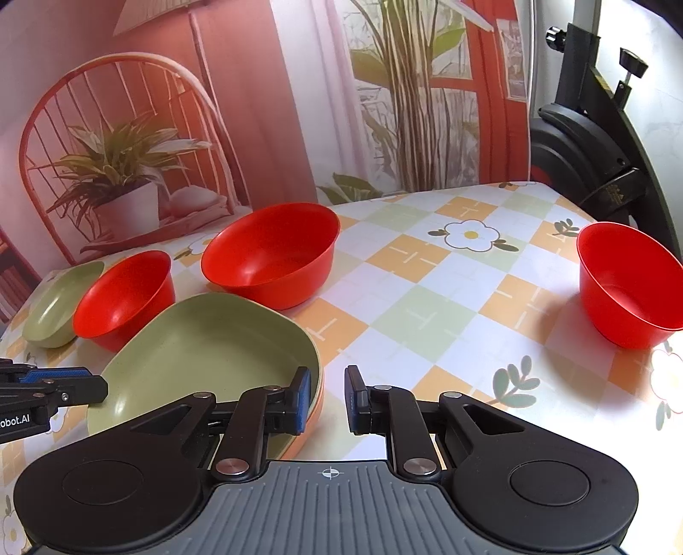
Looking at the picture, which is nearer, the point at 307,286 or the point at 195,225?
the point at 307,286

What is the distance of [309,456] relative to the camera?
0.560 ft

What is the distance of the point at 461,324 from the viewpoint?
217mm

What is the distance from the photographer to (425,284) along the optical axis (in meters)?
0.255

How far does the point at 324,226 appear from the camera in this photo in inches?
10.90

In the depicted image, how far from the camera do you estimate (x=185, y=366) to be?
198 millimetres

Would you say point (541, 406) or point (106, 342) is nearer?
point (541, 406)

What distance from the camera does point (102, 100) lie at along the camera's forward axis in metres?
0.334

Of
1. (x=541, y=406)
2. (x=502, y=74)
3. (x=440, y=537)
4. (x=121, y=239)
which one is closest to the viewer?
(x=440, y=537)

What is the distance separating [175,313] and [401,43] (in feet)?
1.546

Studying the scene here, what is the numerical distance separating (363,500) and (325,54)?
50.5cm

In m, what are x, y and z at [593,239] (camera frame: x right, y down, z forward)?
(0.218, -0.048, 0.189)

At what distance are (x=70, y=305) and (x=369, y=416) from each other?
0.469 metres

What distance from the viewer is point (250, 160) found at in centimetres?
47.6

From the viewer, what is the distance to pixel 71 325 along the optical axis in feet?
0.931

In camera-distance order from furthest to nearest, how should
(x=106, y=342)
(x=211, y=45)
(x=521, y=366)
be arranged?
(x=211, y=45) → (x=106, y=342) → (x=521, y=366)

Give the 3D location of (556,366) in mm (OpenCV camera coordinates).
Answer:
(155, 46, 170)

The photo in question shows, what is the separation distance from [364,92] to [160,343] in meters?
0.442

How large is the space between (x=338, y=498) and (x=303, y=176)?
1.679 ft

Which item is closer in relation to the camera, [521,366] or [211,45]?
[521,366]

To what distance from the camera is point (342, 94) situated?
0.413 meters

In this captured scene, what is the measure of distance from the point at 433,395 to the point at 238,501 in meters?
0.161

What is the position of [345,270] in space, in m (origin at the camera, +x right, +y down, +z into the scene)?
(0.018, -0.025, 0.290)
